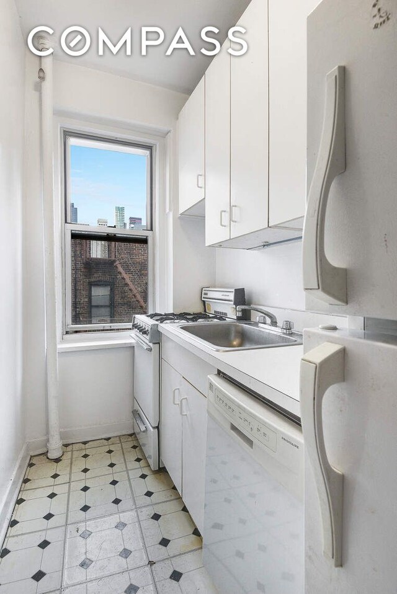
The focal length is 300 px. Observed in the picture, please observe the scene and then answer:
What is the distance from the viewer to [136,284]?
2705 mm

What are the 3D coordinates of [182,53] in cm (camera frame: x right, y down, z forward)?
(-12, -174, 216)

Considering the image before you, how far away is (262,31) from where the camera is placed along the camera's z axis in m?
1.32

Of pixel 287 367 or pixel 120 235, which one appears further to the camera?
pixel 120 235

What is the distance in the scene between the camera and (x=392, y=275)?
42cm

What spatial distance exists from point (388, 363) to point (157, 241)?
247 cm

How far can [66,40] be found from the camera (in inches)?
82.0

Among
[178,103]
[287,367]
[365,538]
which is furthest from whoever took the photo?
[178,103]

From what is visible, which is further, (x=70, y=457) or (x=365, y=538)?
(x=70, y=457)

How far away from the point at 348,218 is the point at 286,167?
0.82 metres

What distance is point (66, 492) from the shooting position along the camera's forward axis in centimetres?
180

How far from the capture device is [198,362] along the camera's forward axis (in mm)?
1333

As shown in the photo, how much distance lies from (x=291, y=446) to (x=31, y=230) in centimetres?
219

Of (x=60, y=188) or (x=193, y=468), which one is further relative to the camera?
(x=60, y=188)

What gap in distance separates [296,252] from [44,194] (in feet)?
5.77

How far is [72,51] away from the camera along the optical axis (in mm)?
2170

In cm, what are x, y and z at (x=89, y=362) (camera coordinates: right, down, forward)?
(-87, 52, 241)

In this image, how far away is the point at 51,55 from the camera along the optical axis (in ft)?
6.95

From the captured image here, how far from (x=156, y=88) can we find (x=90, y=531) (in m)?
3.07

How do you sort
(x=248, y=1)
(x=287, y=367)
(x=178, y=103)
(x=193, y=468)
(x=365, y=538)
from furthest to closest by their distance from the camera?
(x=178, y=103) > (x=248, y=1) > (x=193, y=468) > (x=287, y=367) > (x=365, y=538)

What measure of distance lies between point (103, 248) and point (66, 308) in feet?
1.90

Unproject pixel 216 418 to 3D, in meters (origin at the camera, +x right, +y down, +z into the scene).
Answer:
(0.06, 0.43, 1.07)

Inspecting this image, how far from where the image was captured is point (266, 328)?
1.75 meters
